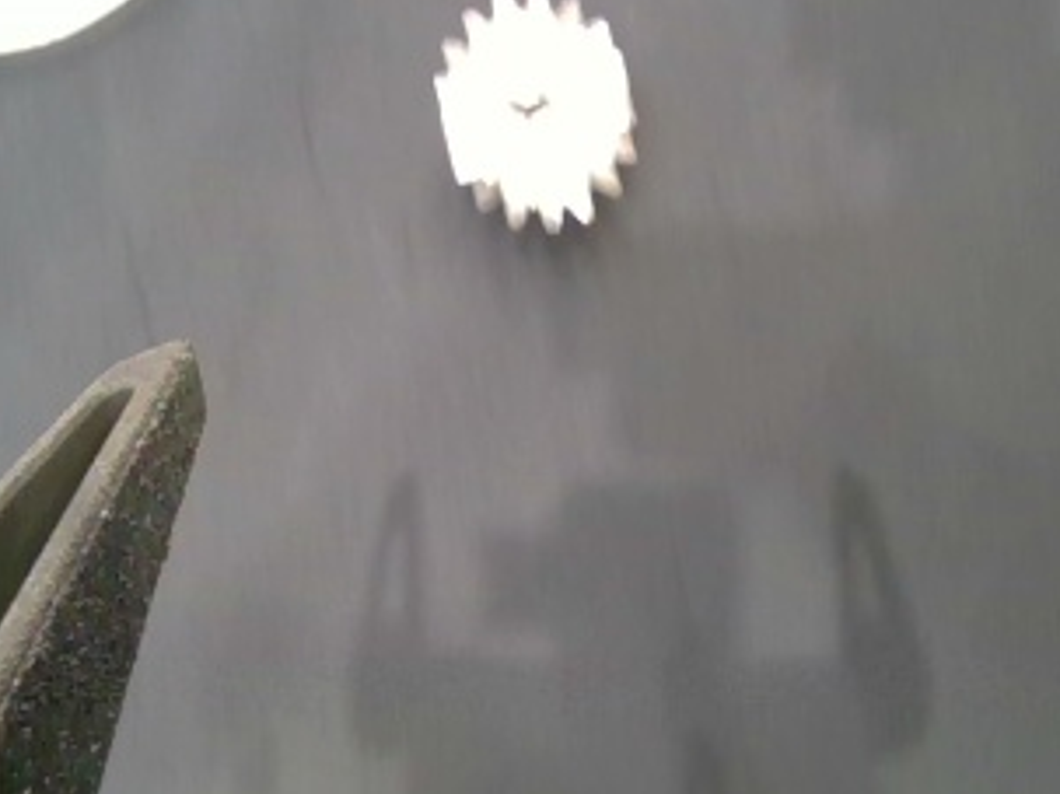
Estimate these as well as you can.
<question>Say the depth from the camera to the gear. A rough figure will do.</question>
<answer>~10 in</answer>
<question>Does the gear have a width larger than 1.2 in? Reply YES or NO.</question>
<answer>YES</answer>
